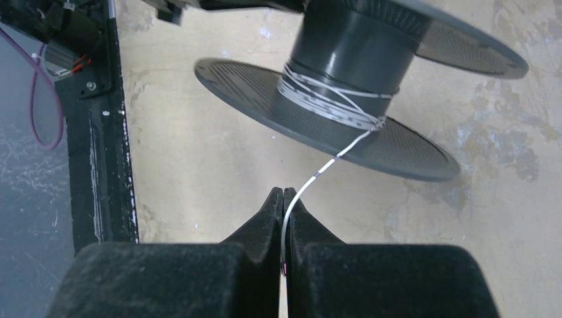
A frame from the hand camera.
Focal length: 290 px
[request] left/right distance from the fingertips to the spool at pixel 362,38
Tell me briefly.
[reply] Just about 4.5 cm to the right.
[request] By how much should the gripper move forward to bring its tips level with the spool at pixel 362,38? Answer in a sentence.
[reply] I'd say 7.7 cm.
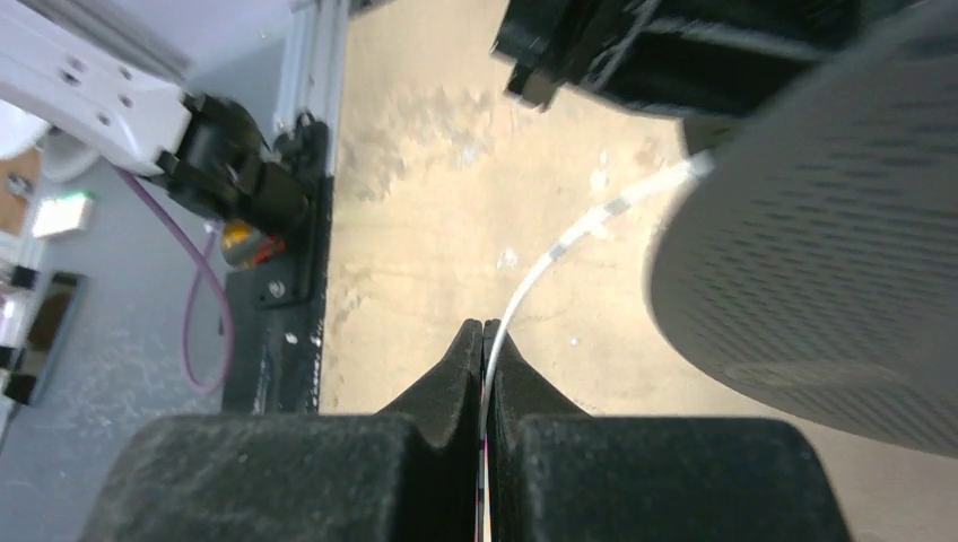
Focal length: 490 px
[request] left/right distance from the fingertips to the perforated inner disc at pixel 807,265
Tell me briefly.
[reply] Just about 5.6 cm to the right.
